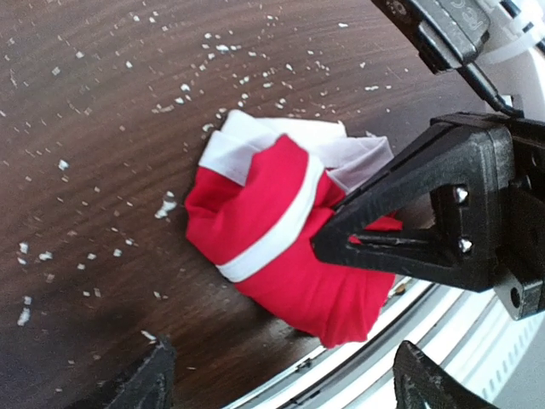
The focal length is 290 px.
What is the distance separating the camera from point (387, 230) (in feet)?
0.434

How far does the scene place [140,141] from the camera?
13.8cm

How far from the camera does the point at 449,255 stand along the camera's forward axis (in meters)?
0.107

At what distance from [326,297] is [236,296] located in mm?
46

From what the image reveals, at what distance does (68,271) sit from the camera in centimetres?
11.6

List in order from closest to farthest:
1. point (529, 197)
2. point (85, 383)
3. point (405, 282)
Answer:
point (529, 197)
point (85, 383)
point (405, 282)

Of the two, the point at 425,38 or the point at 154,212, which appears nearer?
the point at 425,38

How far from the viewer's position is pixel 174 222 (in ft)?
0.445

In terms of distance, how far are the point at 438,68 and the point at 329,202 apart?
0.251 ft

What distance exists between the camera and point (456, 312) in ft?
0.562

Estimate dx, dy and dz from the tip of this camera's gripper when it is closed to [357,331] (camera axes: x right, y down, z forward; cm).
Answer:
(3.3, 0.0, 2.2)

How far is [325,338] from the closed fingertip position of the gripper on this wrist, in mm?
33

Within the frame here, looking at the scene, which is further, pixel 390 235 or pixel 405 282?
pixel 405 282

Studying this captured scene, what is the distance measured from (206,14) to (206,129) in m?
0.097

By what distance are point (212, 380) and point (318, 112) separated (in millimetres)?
164

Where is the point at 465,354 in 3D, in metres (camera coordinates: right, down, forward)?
(0.138, 0.106, 0.165)

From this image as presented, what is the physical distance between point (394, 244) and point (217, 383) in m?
0.110

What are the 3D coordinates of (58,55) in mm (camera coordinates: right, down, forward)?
(-149, -105, 132)

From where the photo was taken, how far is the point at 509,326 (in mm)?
182

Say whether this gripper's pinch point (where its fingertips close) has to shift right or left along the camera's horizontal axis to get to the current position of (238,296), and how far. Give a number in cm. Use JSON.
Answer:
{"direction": "left", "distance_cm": 2.2}

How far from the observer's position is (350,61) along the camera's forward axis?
188 millimetres

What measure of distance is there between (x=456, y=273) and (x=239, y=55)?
17.1cm

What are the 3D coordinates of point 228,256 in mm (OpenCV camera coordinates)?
(-20, 16, 106)

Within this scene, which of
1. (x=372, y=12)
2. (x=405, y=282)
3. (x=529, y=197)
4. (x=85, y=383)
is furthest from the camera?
(x=372, y=12)

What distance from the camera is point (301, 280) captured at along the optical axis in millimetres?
115

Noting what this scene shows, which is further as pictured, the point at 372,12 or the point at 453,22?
the point at 372,12

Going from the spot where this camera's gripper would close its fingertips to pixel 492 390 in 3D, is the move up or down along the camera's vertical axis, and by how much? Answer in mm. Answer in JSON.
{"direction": "down", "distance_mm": 100}
